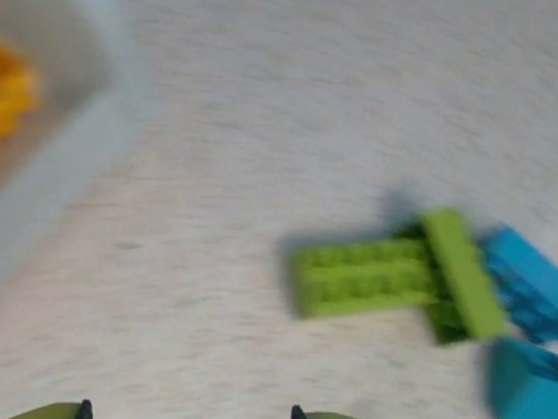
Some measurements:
Question: Tell me how far it is between the spot at pixel (410, 378) and the white bin @ (95, 136). Round it.
Answer: 19 cm

Question: What's the range from the camera to the white bin @ (95, 136)? Round it.
Answer: 26 cm

Question: The spot at pixel (259, 367): more than 60 cm from the lens or not? Reply YES or NO.
Answer: NO

Question: Pick the nearer of the spot at pixel (403, 256) and the spot at pixel (530, 112).
Answer: the spot at pixel (403, 256)

Question: Estimate the distance between the camera and the spot at pixel (37, 23). Round it.
Answer: 26 cm

Question: please estimate depth for the spot at pixel (331, 83)
Round it.
Answer: 36 cm

Question: Where along the depth axis is the spot at pixel (435, 179), counting from the camera? Round it.
Answer: 36 cm

